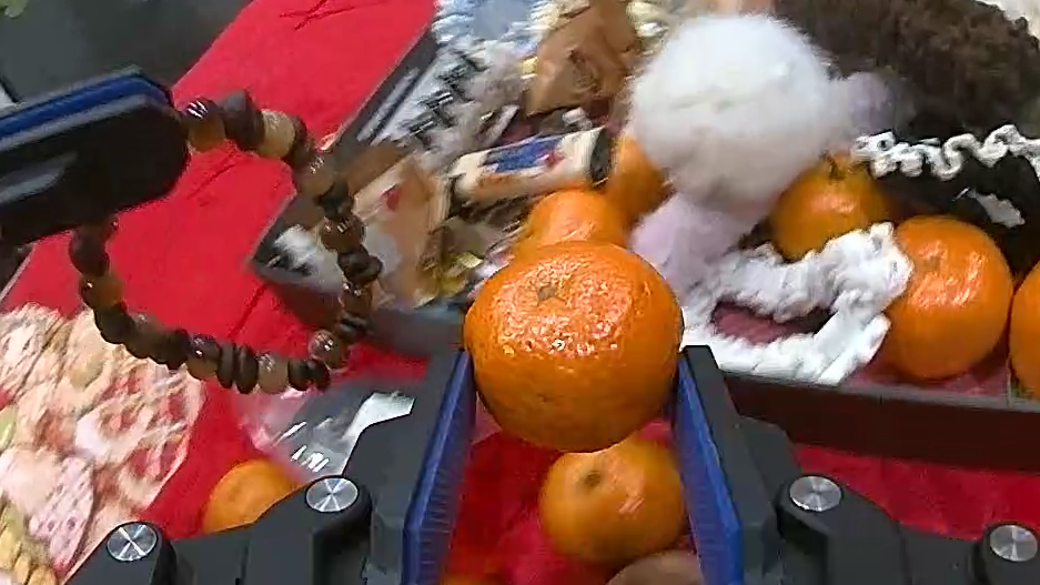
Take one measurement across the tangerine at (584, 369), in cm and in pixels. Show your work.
Real span ≈ 3.7 cm
Opposite edges: (548, 247), (608, 447)
Span in the image = sqrt((608 - 548)^2 + (447 - 247)^2) = 209 px
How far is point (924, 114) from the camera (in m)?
0.172
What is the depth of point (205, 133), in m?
0.114
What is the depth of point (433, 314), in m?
0.194
